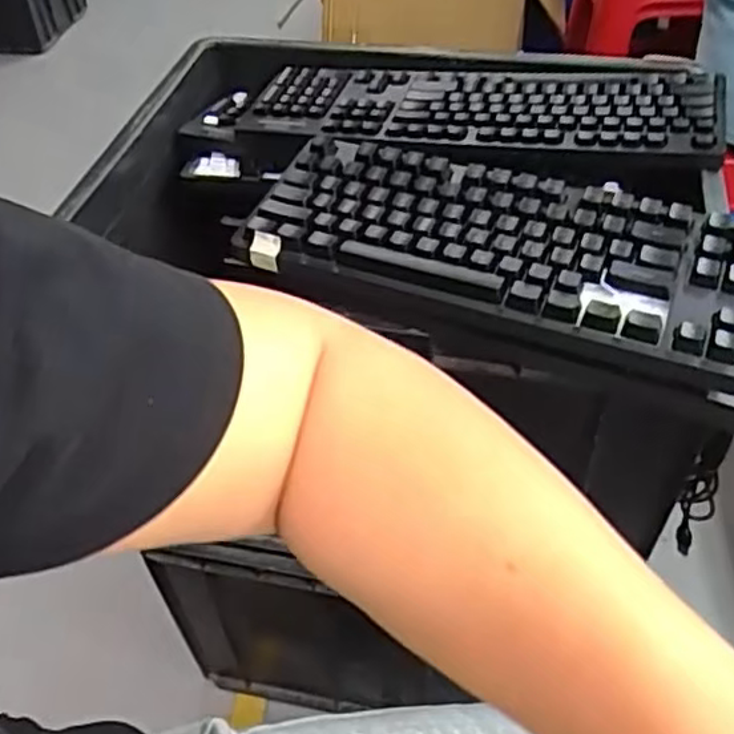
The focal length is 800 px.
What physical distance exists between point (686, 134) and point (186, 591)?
2.536ft

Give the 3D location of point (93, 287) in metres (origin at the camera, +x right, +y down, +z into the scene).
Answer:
(-0.075, -0.022, 0.220)

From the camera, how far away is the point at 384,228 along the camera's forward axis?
1.799 feet

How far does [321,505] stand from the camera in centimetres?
26.0

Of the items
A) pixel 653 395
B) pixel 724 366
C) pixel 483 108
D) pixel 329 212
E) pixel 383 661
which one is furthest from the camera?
pixel 383 661

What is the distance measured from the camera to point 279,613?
3.358 ft

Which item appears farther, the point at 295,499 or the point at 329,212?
the point at 329,212

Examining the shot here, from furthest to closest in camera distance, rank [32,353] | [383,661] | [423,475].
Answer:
[383,661]
[423,475]
[32,353]

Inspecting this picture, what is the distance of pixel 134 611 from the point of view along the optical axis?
3.376 ft

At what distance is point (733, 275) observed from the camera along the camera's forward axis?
1.620 ft

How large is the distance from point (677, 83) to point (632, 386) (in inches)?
14.01

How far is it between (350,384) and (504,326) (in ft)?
0.822

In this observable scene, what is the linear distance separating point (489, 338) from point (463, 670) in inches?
11.68

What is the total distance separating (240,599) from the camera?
1.022 m

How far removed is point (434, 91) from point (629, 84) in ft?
0.602

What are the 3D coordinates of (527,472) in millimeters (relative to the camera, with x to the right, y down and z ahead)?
(50, 33, 254)

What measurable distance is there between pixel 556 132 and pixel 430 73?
7.23 inches

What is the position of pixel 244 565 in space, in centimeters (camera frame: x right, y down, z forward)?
(-12.9, 20.9, 85.2)

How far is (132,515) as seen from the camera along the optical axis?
0.749 ft

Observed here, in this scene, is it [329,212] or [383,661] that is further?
[383,661]

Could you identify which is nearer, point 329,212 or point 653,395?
point 653,395

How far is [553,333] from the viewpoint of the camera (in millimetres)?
493

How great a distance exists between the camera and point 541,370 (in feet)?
1.829
